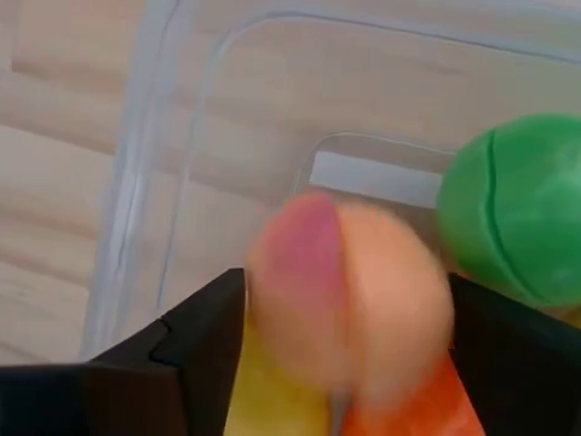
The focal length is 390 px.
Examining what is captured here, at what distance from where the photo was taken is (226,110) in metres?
0.147

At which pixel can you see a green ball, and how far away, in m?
(551, 206), 0.090 m

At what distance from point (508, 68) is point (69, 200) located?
17.2 cm

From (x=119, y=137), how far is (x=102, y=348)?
0.088 metres

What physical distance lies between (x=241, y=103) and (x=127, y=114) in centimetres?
4.6

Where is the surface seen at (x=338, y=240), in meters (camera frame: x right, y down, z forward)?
(0.012, 0.006, 0.098)

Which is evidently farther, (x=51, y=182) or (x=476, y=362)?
(x=51, y=182)

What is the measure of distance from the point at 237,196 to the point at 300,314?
6.5 centimetres

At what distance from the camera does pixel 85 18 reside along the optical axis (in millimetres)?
154

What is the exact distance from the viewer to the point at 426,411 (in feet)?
0.321

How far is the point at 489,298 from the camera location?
0.087 m

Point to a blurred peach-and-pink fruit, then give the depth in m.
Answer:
(351,304), 0.091 m

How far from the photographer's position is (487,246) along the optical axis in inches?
3.81

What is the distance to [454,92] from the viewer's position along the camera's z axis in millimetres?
131

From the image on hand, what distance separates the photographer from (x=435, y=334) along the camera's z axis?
0.091 meters

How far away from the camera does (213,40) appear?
0.145 metres

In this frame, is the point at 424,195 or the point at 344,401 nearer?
the point at 344,401

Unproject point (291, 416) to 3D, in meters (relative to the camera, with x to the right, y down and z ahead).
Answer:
(0.000, 0.054, 0.105)

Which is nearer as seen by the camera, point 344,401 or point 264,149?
point 344,401
